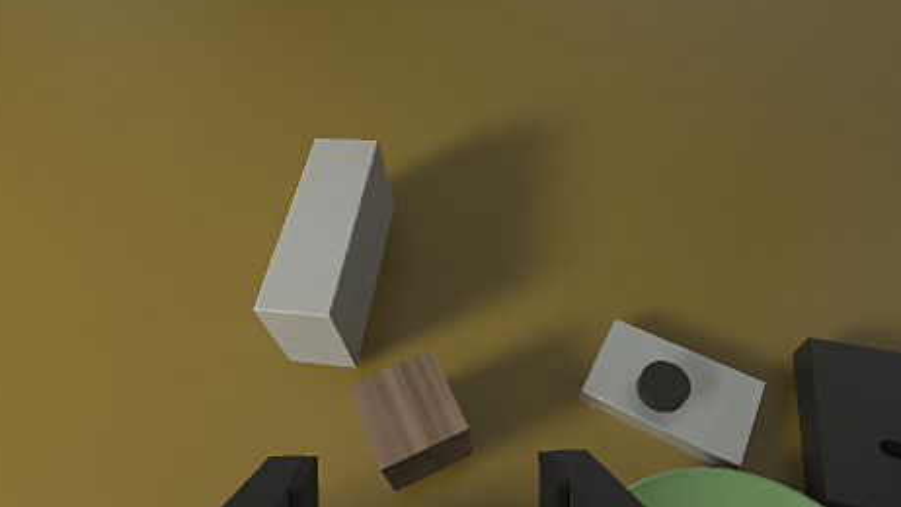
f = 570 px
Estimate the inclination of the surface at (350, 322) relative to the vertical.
approx. 0°

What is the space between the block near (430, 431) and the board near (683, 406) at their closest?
approx. 0.06 meters

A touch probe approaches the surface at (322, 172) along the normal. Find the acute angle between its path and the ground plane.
approx. 90°

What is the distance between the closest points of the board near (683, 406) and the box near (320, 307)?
approx. 0.11 meters

